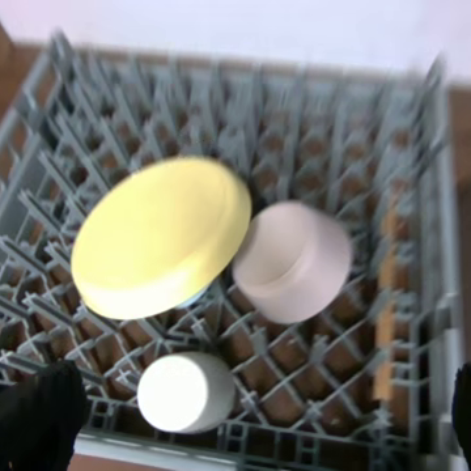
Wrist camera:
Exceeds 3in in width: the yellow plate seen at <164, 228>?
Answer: yes
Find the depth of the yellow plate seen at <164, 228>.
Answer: It's about 37.7cm away.
